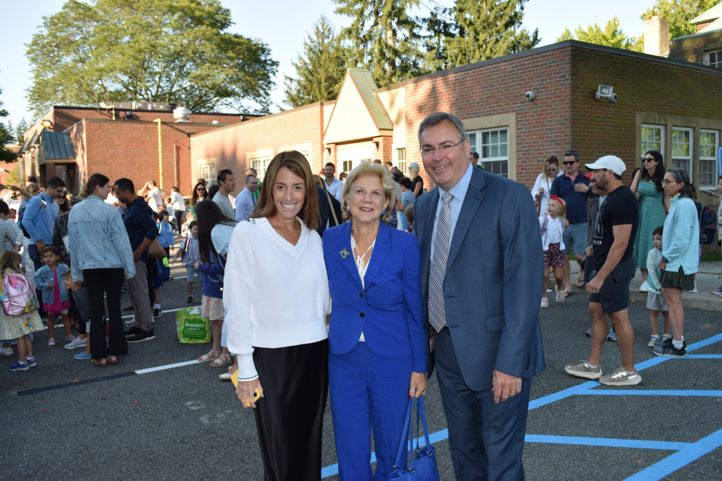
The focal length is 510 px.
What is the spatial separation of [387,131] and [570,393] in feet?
41.8

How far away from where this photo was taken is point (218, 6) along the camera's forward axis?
42.8m

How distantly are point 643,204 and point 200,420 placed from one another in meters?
7.35

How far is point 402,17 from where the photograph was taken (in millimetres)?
32469

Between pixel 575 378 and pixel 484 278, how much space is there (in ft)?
10.5

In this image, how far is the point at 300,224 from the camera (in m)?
2.88

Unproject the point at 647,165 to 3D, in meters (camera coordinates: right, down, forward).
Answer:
(4.36, -1.14, 7.79)

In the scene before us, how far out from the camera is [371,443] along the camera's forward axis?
4.13m

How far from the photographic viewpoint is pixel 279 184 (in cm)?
276

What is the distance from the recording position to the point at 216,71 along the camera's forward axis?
43094 millimetres

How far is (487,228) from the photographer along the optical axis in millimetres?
2451

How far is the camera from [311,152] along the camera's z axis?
19688mm

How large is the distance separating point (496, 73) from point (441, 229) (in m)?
11.2

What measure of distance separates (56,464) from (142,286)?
3.67 meters

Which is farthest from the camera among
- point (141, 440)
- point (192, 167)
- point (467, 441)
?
point (192, 167)

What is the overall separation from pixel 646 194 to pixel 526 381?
22.5 ft

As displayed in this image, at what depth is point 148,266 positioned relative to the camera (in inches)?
318

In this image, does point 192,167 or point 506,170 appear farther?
point 192,167

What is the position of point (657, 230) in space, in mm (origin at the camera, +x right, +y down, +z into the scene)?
(3747, -121, 6469)

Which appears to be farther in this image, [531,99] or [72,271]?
[531,99]

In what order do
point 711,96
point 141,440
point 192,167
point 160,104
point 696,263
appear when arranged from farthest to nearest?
point 160,104, point 192,167, point 711,96, point 696,263, point 141,440

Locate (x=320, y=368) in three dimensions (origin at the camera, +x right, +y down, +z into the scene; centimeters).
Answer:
(-22, 70, 281)

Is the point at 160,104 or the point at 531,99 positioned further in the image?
the point at 160,104
